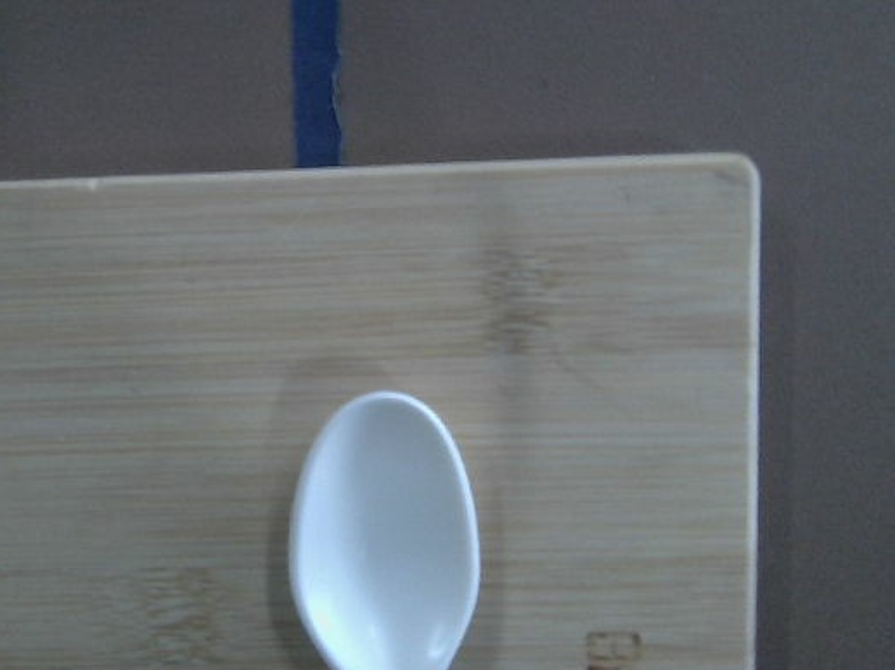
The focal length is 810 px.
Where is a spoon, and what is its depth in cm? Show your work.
Pixel: (385, 541)
Edge pixels: (291, 583), (478, 583)
Apparent size = 478 − 291 = 187 px
Actual size ≈ 3.3 cm
Distance = focal length × actual size ÷ apparent size = 810 × 3.3 ÷ 187 = 14.3 cm
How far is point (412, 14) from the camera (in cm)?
15.5
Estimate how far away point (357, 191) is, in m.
0.146
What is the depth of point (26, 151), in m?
0.160
